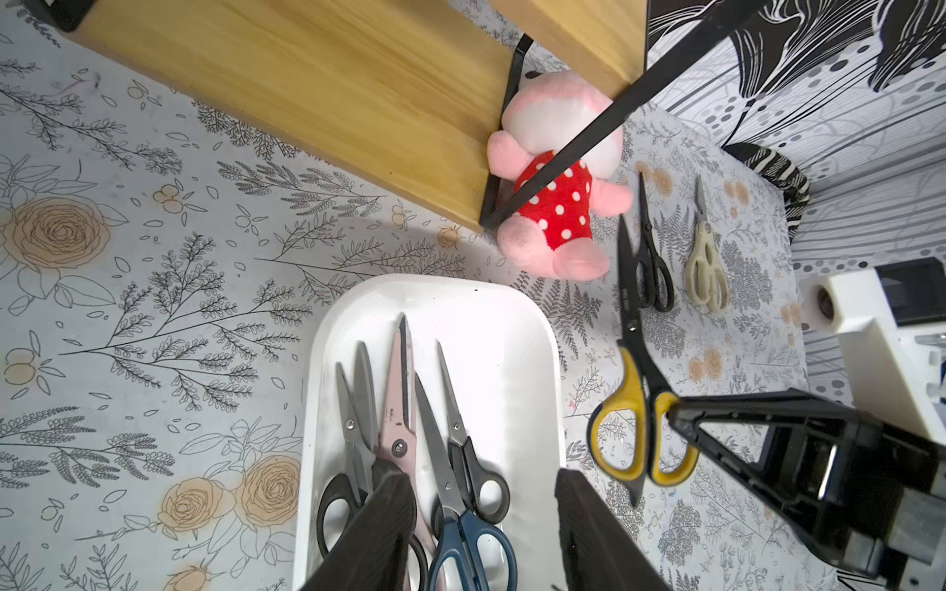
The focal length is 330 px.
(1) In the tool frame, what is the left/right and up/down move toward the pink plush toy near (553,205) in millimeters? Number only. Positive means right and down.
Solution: [61, -27]
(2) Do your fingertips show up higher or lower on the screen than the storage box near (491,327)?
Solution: lower
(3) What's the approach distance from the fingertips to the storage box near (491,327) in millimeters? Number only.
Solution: 177
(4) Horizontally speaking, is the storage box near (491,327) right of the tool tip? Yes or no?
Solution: yes
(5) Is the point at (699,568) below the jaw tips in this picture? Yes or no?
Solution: yes
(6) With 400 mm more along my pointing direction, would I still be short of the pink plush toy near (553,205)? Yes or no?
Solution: no
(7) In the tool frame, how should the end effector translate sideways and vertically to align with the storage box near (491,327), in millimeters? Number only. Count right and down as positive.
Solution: [11, 60]
